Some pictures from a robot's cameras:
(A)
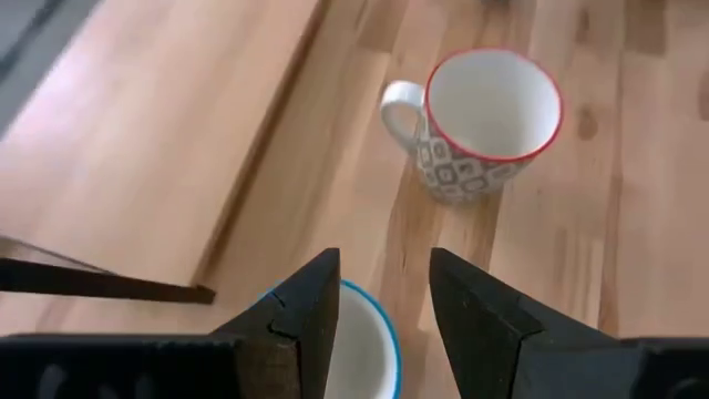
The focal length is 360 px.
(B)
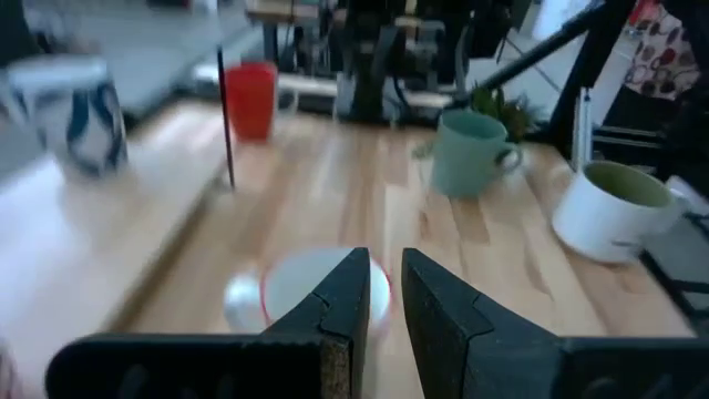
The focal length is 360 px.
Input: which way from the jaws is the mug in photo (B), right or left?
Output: Right.
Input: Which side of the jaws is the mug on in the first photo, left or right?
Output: Right.
